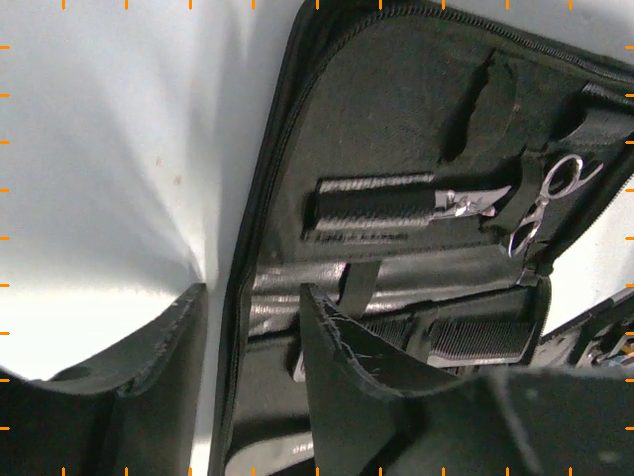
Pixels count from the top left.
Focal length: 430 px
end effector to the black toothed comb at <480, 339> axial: 3.0 cm
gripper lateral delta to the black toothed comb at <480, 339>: Right 13.0 cm
